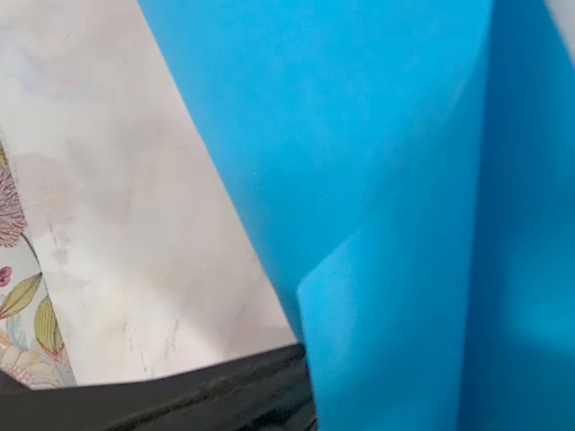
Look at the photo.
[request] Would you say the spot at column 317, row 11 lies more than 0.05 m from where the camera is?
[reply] Yes
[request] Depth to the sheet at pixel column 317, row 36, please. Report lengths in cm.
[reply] Around 8.9 cm.
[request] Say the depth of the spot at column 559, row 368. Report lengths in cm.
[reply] Roughly 7.6 cm from the viewpoint.
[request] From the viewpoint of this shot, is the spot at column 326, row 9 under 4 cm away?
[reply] No
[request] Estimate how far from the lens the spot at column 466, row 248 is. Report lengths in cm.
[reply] I'd estimate 8.1 cm.
